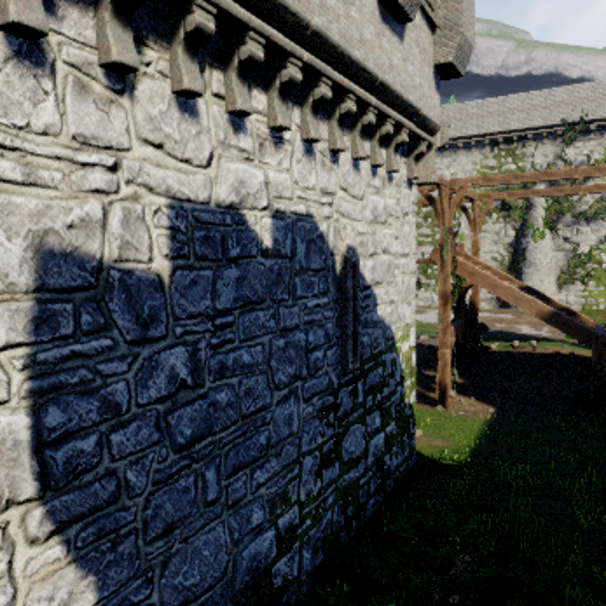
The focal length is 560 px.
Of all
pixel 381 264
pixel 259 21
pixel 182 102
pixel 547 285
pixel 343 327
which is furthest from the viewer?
pixel 547 285

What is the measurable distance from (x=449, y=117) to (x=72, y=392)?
46157 mm

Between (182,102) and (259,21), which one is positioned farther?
(259,21)

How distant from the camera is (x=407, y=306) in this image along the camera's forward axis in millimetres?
13804

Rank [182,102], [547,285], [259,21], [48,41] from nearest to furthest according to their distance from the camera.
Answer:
[48,41]
[182,102]
[259,21]
[547,285]

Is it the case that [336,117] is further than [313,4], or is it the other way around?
[336,117]

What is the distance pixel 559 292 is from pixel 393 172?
119ft

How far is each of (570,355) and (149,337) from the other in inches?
864

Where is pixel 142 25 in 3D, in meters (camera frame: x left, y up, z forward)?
(1.57, 2.67, 5.43)

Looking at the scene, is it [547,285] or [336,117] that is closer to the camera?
[336,117]

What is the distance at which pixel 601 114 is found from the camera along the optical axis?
41693mm

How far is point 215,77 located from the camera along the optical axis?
6532mm

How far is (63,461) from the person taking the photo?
4582 millimetres

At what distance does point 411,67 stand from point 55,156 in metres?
9.10

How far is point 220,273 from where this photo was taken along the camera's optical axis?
21.9 feet

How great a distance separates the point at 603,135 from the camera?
138ft

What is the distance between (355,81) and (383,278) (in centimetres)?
421

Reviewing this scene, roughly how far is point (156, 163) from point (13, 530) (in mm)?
3605

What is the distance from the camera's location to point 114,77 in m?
5.10

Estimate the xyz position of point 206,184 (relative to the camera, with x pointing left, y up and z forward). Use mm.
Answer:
(1122, 1347, 6399)

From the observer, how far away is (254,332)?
24.2ft

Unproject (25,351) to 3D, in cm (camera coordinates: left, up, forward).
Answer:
(221, -39, 425)

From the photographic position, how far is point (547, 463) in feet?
48.2
